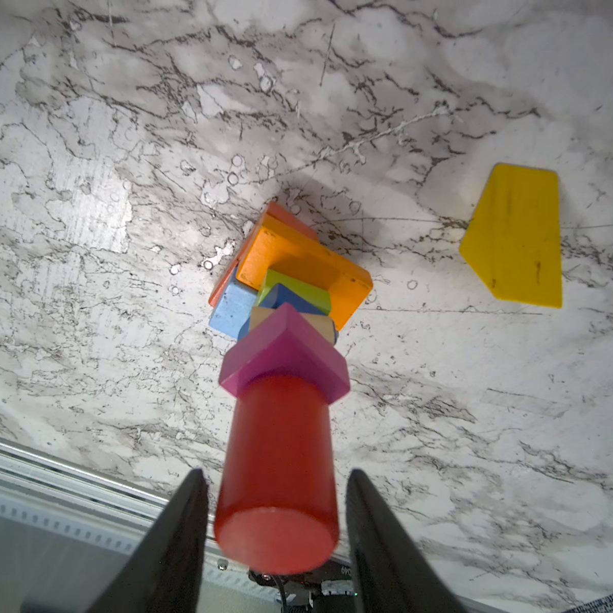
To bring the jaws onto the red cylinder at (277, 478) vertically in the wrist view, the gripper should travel 0.9 inches up.
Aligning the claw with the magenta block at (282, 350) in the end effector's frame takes 0.1 inches right and 1.2 inches up.
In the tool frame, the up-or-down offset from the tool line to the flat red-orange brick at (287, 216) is 1.8 inches up.
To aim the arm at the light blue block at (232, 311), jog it 0.8 inches left and 0.3 inches up.
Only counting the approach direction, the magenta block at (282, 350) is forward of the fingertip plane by 0.8 inches.
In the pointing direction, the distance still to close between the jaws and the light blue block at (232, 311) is 3.3 inches.
